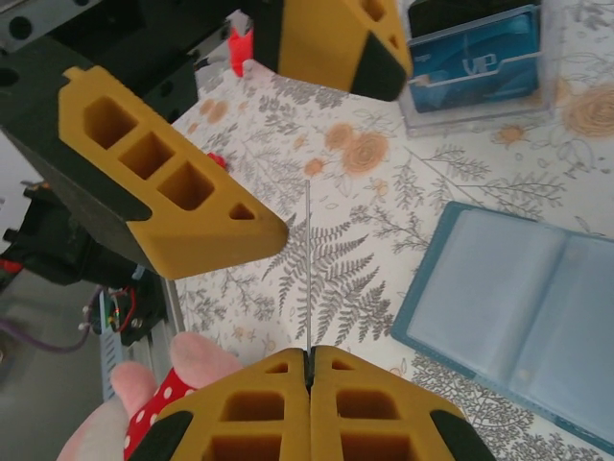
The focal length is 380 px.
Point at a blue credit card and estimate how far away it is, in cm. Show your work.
Location: (481, 61)
Edge pixels: (470, 23), (484, 102)
Apparent size = √((484 − 470)² + (102 − 23)²) = 80 px
Real size ≈ 5.6 cm
Depth = focal length × real size / apparent size = 380 × 5.6 / 80 = 26.6 cm
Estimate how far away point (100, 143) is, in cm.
9.2
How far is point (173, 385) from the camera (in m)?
0.274
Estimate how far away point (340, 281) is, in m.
0.306
